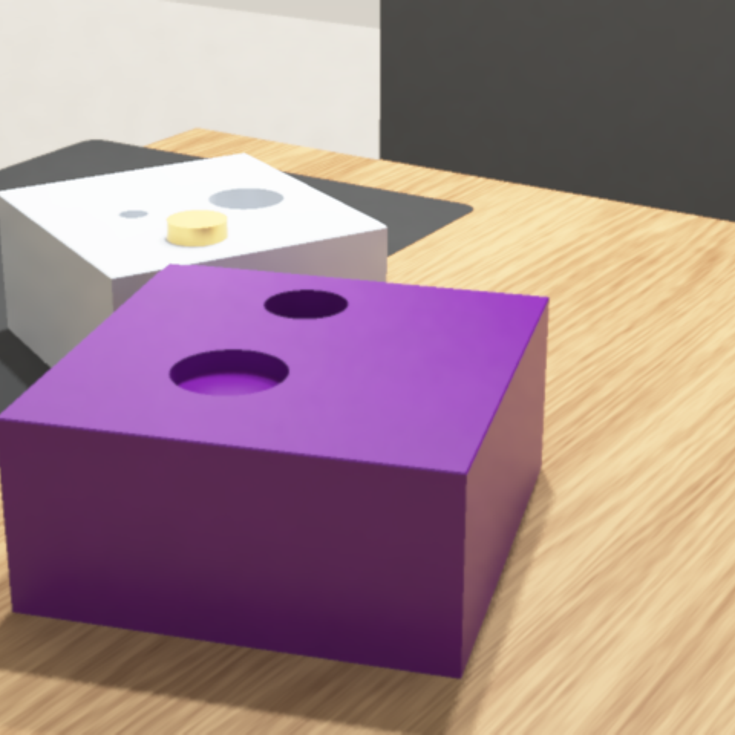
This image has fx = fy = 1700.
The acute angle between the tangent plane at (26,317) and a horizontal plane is 90 degrees.
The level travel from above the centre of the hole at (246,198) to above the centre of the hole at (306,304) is 5.3 inches.
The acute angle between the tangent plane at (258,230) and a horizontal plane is 0 degrees.
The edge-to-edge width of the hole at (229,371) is 1.4 inches.
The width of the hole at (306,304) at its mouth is 1.1 inches.
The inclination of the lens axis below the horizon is 23 degrees.
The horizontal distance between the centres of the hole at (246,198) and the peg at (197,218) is 2.0 inches.
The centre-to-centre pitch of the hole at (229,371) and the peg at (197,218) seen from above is 5.6 inches.
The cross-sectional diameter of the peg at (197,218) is 0.9 inches.
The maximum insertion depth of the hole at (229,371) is 0.3 inches.
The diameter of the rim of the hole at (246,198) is 1.2 inches.
